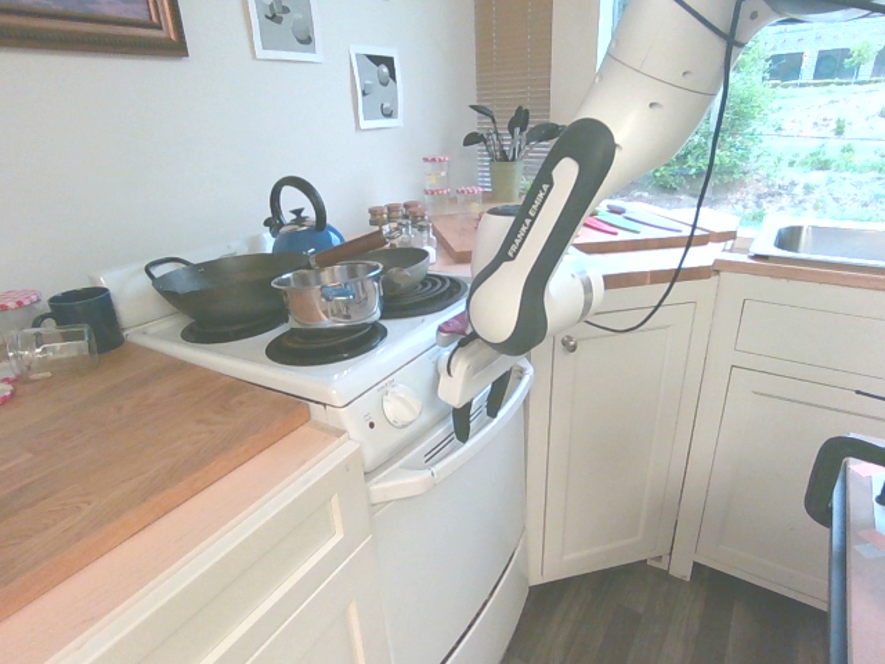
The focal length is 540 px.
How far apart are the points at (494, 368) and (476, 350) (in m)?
0.07
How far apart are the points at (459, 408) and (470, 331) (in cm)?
11.9
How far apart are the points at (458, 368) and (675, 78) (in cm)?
40.0
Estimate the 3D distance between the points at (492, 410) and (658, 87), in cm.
53.4
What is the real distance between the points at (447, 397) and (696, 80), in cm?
45.2
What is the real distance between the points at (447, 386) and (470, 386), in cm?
3.5
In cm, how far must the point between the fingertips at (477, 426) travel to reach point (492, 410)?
4.1
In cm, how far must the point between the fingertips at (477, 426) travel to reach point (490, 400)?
4.8
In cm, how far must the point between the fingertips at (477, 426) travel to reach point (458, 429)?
5.6
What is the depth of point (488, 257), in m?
0.68
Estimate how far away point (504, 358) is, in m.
0.80
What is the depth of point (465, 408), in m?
0.77
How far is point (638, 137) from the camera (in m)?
0.50
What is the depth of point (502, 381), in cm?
84.5
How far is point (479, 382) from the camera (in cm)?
75.4
